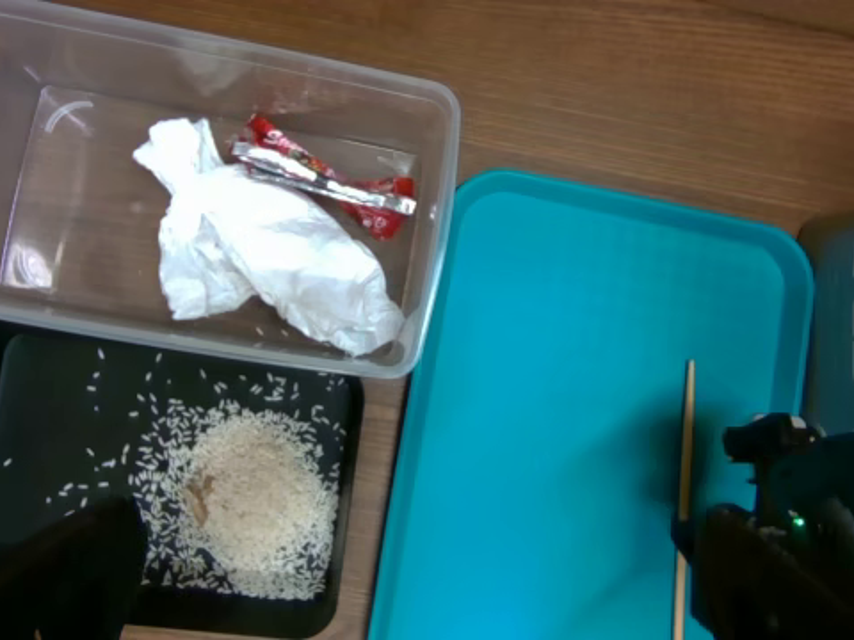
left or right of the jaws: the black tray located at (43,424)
Left
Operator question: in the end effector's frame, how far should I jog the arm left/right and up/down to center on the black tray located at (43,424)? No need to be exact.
Left by 11 in, down by 7 in
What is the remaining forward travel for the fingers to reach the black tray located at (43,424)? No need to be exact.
10 in
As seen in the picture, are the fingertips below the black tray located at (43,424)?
Yes
